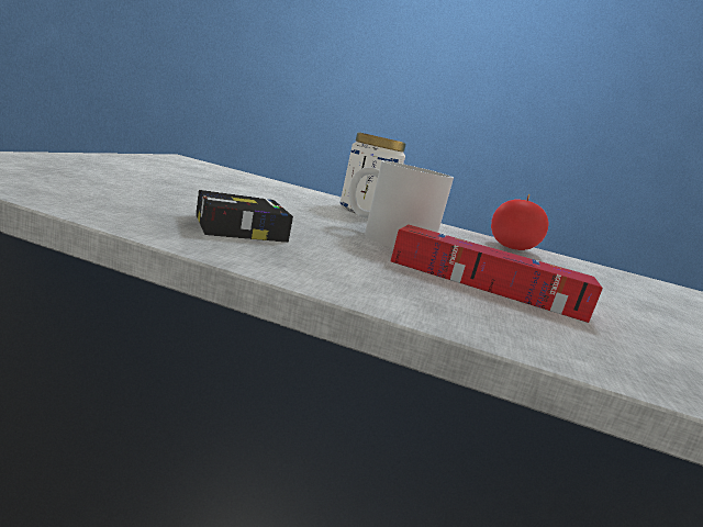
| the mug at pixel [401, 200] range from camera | 51 cm |
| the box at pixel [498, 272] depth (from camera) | 43 cm |
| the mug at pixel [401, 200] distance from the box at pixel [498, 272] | 14 cm |
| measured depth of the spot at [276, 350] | 191 cm |
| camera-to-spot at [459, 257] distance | 44 cm |
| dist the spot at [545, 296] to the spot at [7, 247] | 276 cm |
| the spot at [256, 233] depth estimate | 43 cm |
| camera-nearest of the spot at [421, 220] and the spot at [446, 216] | the spot at [421, 220] |
